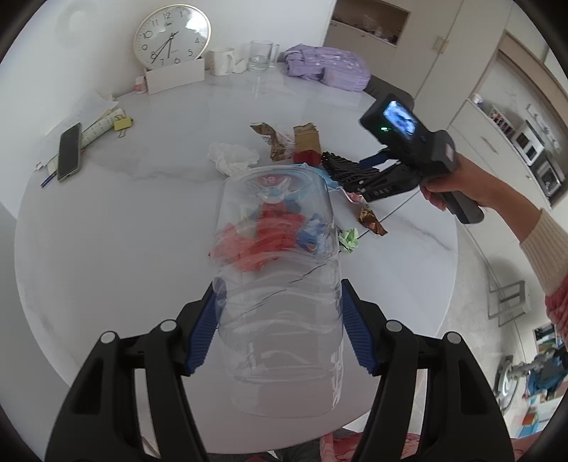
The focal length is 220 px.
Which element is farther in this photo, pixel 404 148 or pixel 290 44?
pixel 290 44

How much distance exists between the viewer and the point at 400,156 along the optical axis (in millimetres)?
216

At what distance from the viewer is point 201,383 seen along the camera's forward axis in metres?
0.216

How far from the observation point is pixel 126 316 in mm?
233

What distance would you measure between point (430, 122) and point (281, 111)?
1767 mm

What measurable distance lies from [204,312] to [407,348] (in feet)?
0.285

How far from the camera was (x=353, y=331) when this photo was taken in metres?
0.090

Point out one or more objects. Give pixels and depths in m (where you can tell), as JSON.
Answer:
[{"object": "clear bottle", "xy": [280, 284]}, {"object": "wall clock", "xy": [171, 37]}, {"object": "table", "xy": [141, 220], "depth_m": 0.306}]

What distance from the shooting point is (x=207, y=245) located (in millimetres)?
309

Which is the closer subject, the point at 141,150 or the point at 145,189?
the point at 145,189

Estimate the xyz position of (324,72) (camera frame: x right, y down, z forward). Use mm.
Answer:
(165, -589, 639)

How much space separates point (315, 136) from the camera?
403 millimetres

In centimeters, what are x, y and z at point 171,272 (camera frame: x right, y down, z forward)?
(-15.3, 5.8, 27.9)

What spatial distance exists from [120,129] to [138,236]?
349mm

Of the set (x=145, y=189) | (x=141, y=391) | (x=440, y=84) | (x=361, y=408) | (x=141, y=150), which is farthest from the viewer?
(x=440, y=84)

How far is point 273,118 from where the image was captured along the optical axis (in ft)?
1.631

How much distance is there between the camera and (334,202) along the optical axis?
0.390 meters

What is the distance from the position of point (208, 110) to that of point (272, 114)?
0.166 metres
